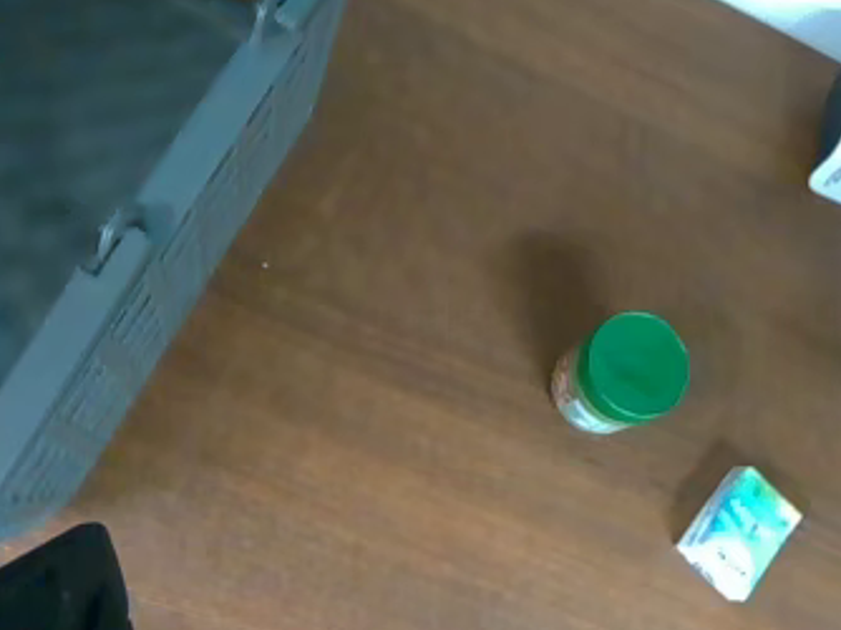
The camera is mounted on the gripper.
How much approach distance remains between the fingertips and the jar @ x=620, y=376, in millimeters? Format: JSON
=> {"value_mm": 352}
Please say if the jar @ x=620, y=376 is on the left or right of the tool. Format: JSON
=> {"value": "right"}
